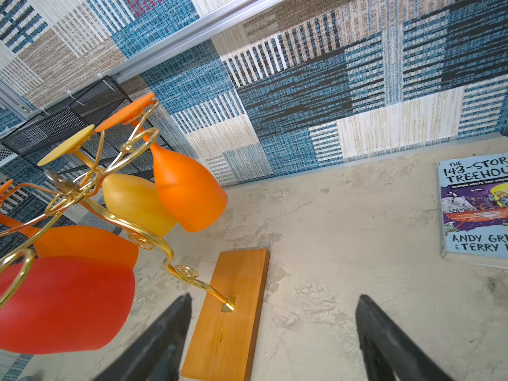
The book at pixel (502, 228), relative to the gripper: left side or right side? I'm going with right.
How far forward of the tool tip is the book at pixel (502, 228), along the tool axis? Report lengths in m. 0.195 m in the pointing direction.
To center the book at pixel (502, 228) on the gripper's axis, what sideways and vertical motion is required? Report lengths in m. Go 0.331 m to the right and 0.099 m down.
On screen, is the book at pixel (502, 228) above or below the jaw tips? The book at pixel (502, 228) appears above the jaw tips in the picture.
